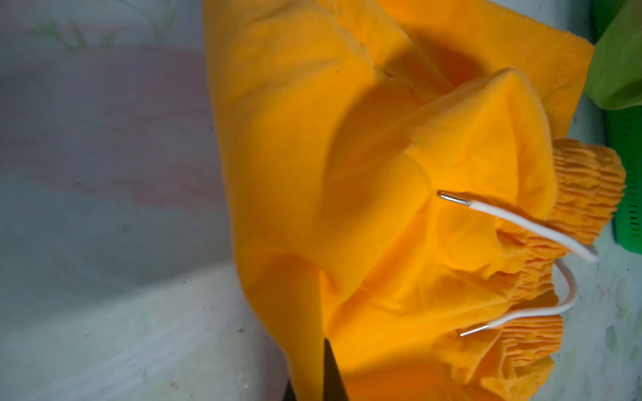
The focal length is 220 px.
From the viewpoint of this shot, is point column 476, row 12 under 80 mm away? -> no
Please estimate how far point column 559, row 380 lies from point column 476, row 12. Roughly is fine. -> It's about 395 mm.
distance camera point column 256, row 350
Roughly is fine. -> Maybe 136 mm.
